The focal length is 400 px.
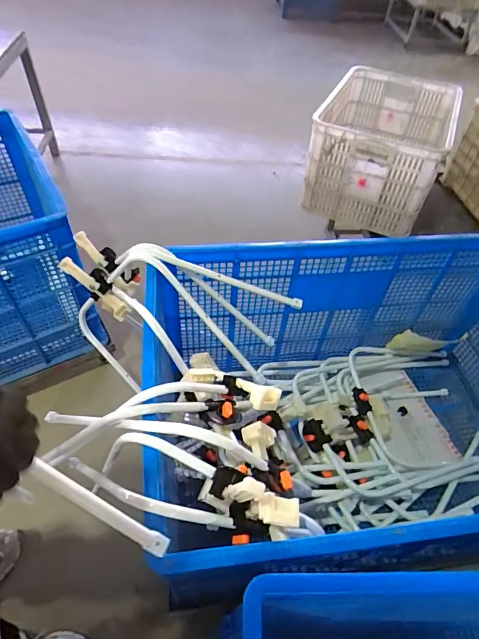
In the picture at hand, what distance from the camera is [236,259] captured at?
1.001m

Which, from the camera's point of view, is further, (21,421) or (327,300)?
(327,300)

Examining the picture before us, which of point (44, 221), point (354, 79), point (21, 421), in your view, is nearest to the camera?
point (21, 421)

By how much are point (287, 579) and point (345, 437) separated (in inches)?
25.99

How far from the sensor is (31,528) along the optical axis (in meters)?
1.114

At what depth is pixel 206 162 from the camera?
2.520m

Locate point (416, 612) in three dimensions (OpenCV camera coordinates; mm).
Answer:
(411, 680, 918)

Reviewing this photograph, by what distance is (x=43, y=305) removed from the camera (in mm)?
1197

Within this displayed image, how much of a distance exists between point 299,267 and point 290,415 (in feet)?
1.392

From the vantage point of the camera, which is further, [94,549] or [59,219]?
[94,549]

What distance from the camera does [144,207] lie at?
8.459 feet

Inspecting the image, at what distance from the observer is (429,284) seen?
1184 millimetres

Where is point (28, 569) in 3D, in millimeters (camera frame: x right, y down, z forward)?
(-582, 690, 1094)

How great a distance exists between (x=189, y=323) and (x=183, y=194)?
158.0cm

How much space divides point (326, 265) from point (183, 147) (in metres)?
1.967

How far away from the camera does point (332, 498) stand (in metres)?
0.999

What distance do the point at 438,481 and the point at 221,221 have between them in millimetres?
1874

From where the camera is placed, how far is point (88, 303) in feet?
3.611

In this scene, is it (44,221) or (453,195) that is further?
(453,195)

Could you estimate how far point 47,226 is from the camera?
1.005 meters

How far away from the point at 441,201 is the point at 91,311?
153.8cm

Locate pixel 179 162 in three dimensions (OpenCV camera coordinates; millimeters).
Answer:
(-388, -1018, 2563)

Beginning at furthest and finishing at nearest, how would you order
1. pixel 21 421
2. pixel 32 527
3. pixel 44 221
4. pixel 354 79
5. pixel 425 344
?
pixel 354 79, pixel 425 344, pixel 32 527, pixel 44 221, pixel 21 421
